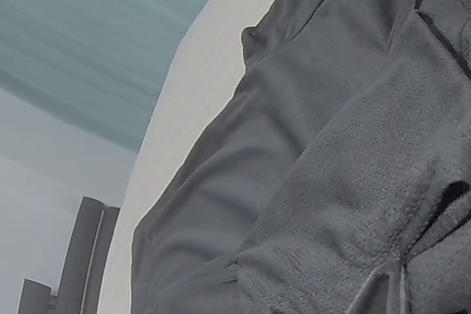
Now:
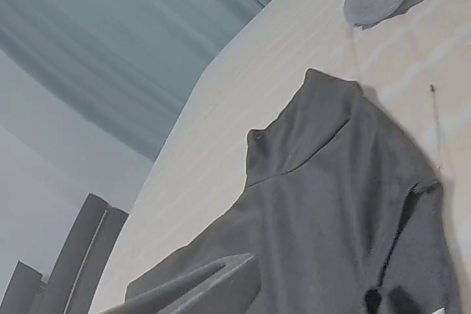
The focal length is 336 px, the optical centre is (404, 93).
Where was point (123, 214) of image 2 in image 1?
[119, 208]
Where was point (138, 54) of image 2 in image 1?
[108, 45]
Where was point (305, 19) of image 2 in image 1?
out of view
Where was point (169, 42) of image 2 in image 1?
[138, 26]
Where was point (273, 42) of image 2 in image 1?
out of view
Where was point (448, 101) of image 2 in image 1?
out of view
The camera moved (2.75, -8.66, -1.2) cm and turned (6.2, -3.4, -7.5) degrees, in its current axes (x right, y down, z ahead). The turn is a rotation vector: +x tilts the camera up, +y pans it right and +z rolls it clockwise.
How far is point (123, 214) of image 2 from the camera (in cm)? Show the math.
Match in image 1: (119, 208)
Lens distortion: too large to triangulate
Depth by eye ≈ 176.1 cm
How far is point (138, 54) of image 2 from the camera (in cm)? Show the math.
Match in image 1: (108, 45)
Lens distortion: too large to triangulate
Depth by eye ≈ 165.9 cm
